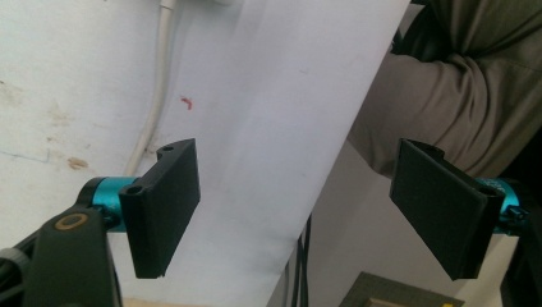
Query: i need the depth for the surface at (x=347, y=133)
[inches]
Result: Roughly 10.2 inches.
Query: Distance of the surface at (x=358, y=63) from the lens (inches)?
Result: Roughly 9.3 inches.
Query: Which object has the greater depth, the surface at (x=451, y=224) or the surface at (x=173, y=76)?
Result: The surface at (x=173, y=76).
Query: The surface at (x=379, y=37) and the surface at (x=72, y=260): which is further from the camera?
Result: The surface at (x=379, y=37).
